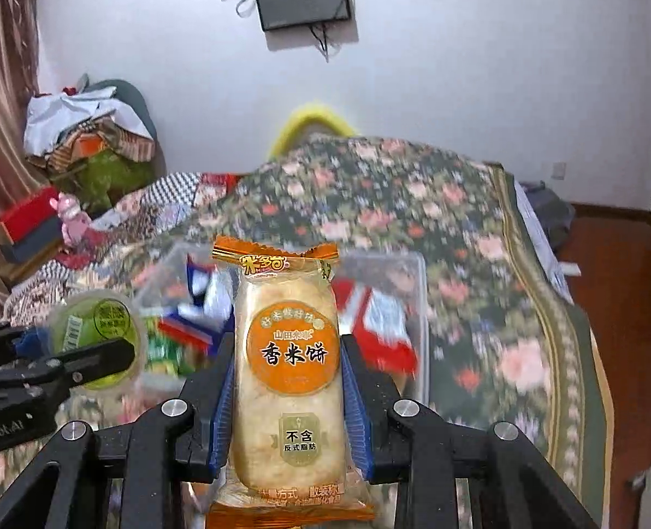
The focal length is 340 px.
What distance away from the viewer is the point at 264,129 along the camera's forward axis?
1.56 metres

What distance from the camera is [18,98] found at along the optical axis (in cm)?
117.1

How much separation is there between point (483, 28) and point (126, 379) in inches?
65.72

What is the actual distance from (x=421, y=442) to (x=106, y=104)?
1875mm

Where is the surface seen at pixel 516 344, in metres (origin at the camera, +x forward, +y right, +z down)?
(0.273, 0.180, 0.073)

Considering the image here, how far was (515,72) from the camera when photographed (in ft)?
3.91

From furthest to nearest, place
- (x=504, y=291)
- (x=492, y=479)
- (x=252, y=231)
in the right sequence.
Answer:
(x=252, y=231)
(x=504, y=291)
(x=492, y=479)

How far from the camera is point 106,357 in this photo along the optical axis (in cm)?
13.6

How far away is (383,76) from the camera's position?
133.3 cm

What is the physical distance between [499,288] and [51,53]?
2544 millimetres

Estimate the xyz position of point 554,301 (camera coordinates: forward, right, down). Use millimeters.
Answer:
(313, 258, 40)

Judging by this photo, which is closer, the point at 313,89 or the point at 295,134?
the point at 313,89

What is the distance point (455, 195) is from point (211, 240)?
0.46 metres

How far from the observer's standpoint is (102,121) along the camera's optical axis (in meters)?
1.27

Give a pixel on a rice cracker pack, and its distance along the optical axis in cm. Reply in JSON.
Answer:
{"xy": [288, 382], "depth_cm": 9.4}

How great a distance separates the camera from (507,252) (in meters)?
0.48

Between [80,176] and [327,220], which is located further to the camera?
[80,176]

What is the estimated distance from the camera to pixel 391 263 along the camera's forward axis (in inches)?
11.78
